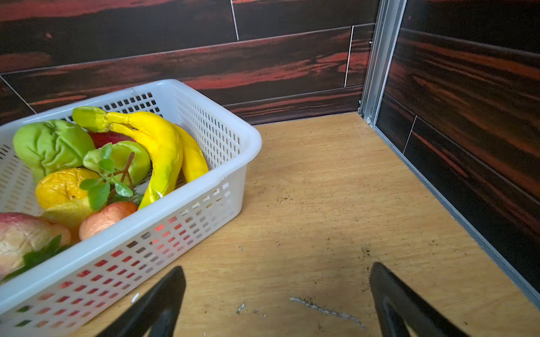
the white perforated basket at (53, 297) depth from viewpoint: 0.129 metres
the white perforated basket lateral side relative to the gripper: left
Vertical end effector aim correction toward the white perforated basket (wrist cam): down
